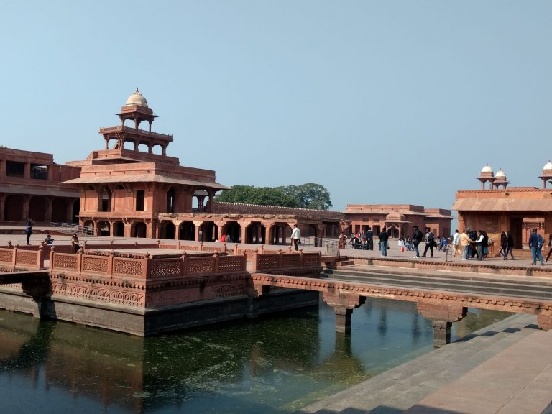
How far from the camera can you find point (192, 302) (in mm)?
14397

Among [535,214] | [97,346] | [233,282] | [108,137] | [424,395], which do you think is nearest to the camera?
[424,395]

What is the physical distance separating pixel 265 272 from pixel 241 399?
751cm

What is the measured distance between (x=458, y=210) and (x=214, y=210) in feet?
67.5

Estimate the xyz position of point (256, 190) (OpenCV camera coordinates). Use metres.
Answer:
(-2.77, -2.25, 77.95)

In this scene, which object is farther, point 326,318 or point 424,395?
point 326,318

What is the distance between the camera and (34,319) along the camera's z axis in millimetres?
15077

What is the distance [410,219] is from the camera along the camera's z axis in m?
57.4

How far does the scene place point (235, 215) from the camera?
32976mm

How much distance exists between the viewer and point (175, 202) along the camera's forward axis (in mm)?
36359

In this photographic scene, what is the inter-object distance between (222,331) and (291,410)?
19.3 feet

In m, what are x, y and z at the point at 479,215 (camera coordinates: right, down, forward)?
(9.44, 0.39, 26.34)

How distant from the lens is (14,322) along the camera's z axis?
14.9 meters

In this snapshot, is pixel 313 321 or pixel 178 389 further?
pixel 313 321

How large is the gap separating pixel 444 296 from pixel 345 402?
5.66 m

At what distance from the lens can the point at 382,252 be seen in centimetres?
2389

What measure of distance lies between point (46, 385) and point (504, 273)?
1374 centimetres

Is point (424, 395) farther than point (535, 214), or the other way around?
point (535, 214)

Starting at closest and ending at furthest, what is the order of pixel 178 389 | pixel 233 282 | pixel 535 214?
pixel 178 389 → pixel 233 282 → pixel 535 214

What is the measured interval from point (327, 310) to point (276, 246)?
31.0ft

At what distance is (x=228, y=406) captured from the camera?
9130 millimetres

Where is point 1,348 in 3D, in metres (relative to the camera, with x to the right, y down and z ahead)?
(-6.11, 3.15, 12.32)

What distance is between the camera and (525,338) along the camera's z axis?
911 centimetres
